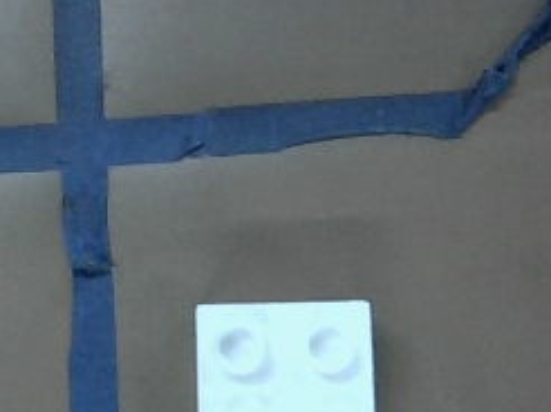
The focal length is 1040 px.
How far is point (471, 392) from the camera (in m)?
0.203
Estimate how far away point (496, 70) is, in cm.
20.8
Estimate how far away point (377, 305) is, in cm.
20.7
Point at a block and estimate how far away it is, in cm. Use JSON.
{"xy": [283, 370], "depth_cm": 18.8}
